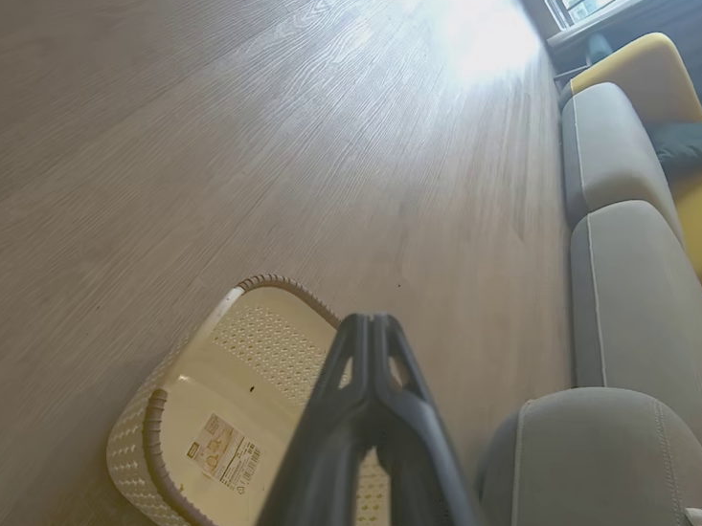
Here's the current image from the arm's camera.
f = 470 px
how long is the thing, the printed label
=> 0.076m
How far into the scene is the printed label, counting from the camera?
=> 0.507m
